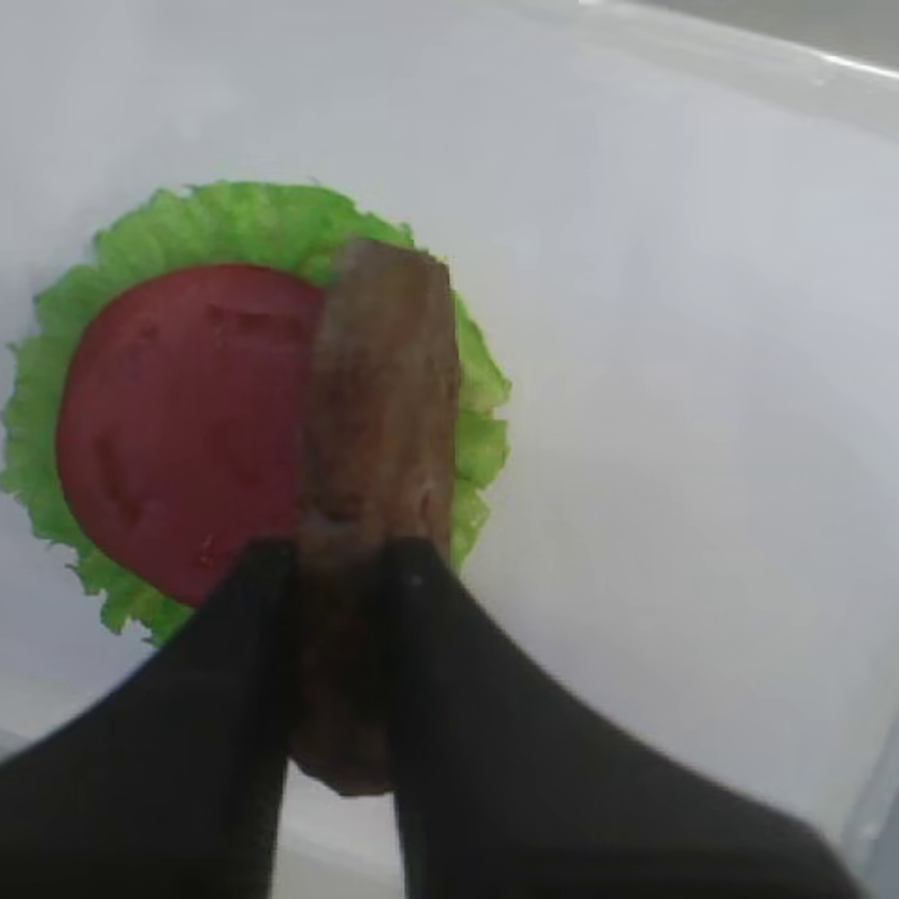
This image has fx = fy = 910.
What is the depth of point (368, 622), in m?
0.117
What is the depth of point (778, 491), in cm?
22.0
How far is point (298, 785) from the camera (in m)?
0.253
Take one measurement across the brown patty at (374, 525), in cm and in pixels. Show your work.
Physical size: about 7.8 cm
Endpoints: (358, 795), (392, 246)
Size in the image = sqrt((392 - 358)^2 + (795 - 246)^2) = 550 px
